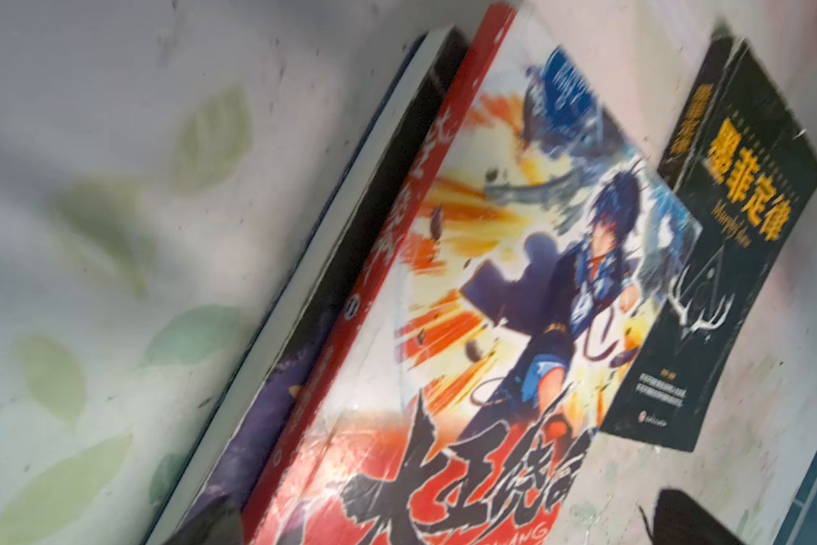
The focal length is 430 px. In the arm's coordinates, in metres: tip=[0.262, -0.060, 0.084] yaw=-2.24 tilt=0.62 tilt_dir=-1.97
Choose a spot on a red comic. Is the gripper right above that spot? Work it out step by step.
Red comic: pixel (536, 241)
Where the gripper would land: (355, 403)
Offset right in the image ≈ 0.071 m
Offset up in the image ≈ 0.036 m
Image right, in the arm's axes = (cos(yaw), sin(yaw)) = (cos(-2.24), sin(-2.24)) = (-0.620, -0.784)
Image up, in the arm's axes = (-sin(yaw), cos(yaw)) = (0.784, -0.620)
Move = offset right · image right + offset up · image up = 0.071 · (-0.620, -0.784) + 0.036 · (0.784, -0.620) = (-0.016, -0.078) m
Target = tip + move = (0.262, -0.060) + (-0.016, -0.078) = (0.246, -0.138) m
Length of the move = √((-0.016)² + (-0.078)²) = 0.080 m
Lined up (within 0.02 m)? 0.080 ≥ 0.02, so no
